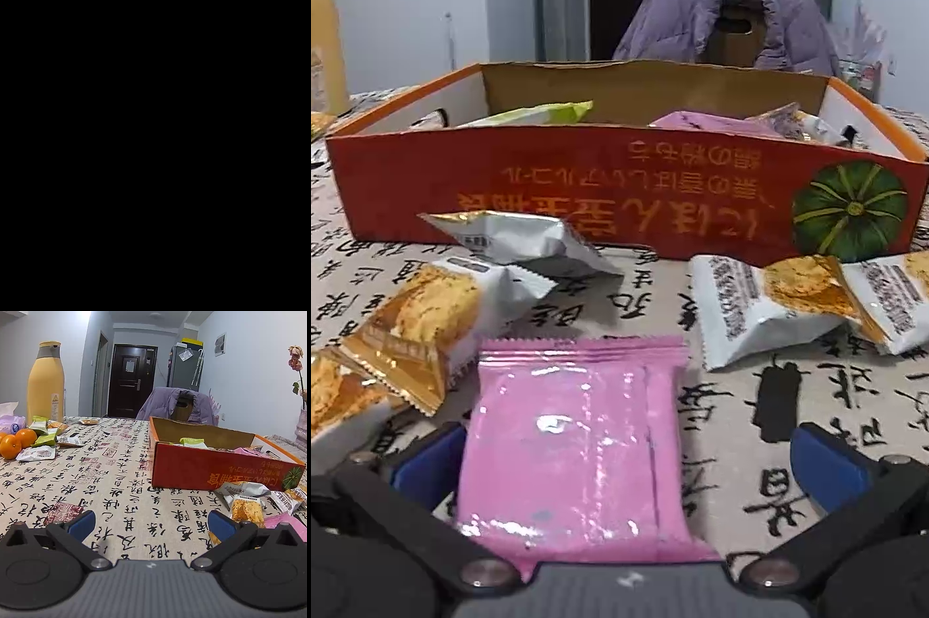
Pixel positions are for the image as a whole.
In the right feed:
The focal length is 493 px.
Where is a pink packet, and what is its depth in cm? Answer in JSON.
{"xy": [564, 443], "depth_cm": 12.2}
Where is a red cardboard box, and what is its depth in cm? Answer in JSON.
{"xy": [564, 194], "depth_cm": 23.0}
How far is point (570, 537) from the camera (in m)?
0.102
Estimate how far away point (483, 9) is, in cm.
227.2
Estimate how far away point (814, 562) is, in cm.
5.8
